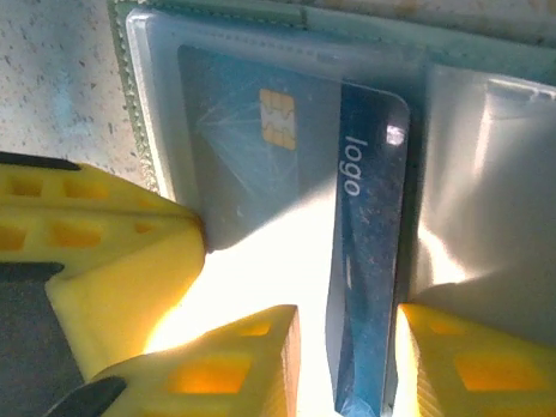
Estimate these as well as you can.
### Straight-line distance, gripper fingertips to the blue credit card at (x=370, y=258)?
16 mm

